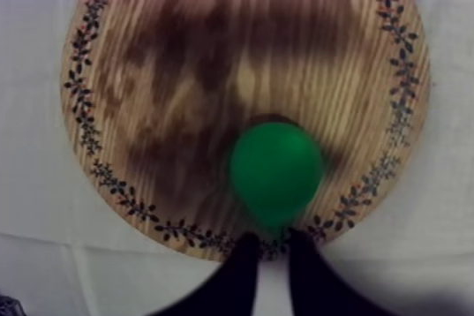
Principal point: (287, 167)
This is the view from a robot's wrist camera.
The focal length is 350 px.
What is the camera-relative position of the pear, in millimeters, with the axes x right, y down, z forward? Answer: -7, 3, 225
